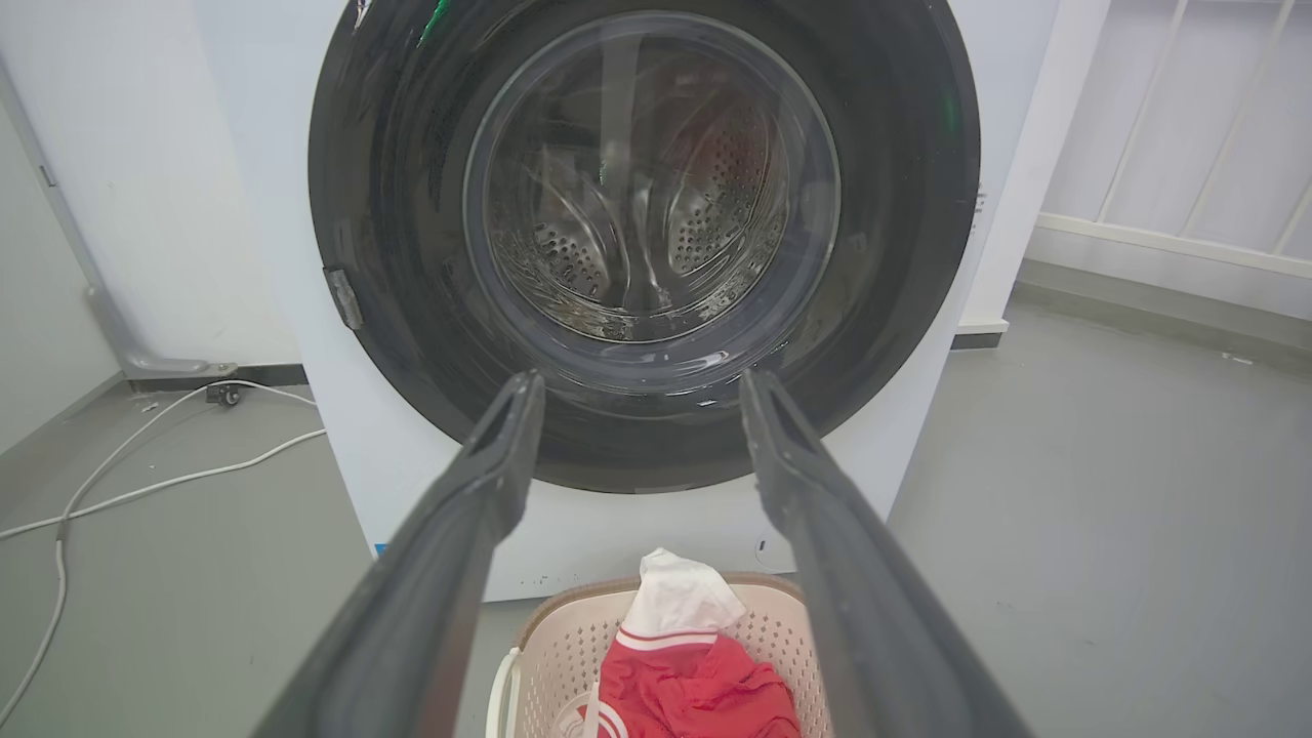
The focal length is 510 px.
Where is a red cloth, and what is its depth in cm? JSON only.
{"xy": [685, 685], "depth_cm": 46.1}
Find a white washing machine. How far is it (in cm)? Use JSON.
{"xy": [626, 196], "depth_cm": 44.9}
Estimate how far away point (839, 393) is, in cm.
45.9
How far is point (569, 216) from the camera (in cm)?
44.9
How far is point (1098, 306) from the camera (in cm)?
147.6
